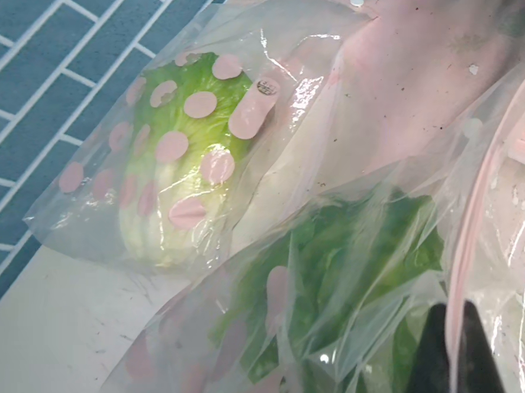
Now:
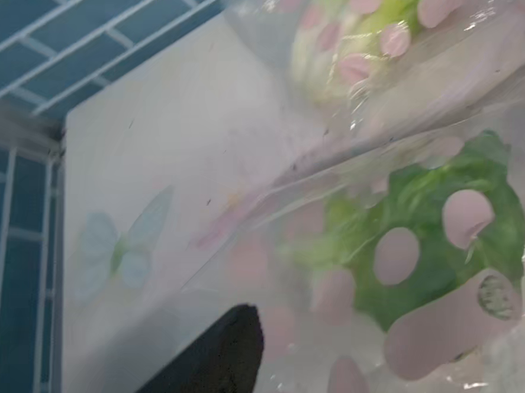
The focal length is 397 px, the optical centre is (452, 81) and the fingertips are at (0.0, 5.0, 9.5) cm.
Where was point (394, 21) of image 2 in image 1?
[209, 150]
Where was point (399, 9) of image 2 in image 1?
[213, 137]
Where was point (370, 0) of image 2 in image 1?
[179, 144]
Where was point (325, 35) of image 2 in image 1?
[144, 199]
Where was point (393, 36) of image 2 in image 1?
[213, 163]
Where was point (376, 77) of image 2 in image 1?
[215, 208]
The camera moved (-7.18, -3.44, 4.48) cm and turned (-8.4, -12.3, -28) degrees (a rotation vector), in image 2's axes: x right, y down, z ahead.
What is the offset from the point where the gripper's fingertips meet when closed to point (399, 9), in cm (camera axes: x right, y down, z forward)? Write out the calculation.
In image 1: (213, 137)
Lens distortion: small
With the camera's turn undone = (213, 137) rotated by (8.4, 12.3, 28) degrees = (328, -11)
Shift in x = 328 - 399 = -71 px
Pixels from centre = 328 - 452 = -124 px
Depth = (focal length * move right - pixels from centre * move ahead) / shift = (397 * (-7.18) - (-124) * 4.48) / (-71) = (-2850.46 - (-555.52)) / (-71) = -2294.94 / (-71) = 32.3 cm
Right of the camera ~ -4.3 cm
Down from the camera ~ -5.5 cm
Offset = (right, down, depth) - fingertips = (-4.3, -5.5, 32.3) - (0.0, 5.0, 9.5) = (-4.3, -10.5, 22.8) cm
Between the fingers? no
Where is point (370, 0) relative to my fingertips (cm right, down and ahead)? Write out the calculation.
In image 1: (179, 144)
Lens distortion: small
With the camera's turn undone = (179, 144) rotated by (8.4, 12.3, 28) degrees = (301, -19)
Shift in x = 301 - 370 = -69 px
Pixels from centre = 301 - 452 = -151 px
Depth = (focal length * move right - pixels from centre * move ahead) / shift = (397 * (-7.18) - (-151) * 4.48) / (-69) = (-2850.46 - (-676.48)) / (-69) = -2173.98 / (-69) = 31.5 cm
Right of the camera ~ -6.5 cm
Down from the camera ~ -6.0 cm
Offset = (right, down, depth) - fingertips = (-6.5, -6.0, 31.5) - (0.0, 5.0, 9.5) = (-6.5, -11.0, 22.0) cm
Between the fingers? no
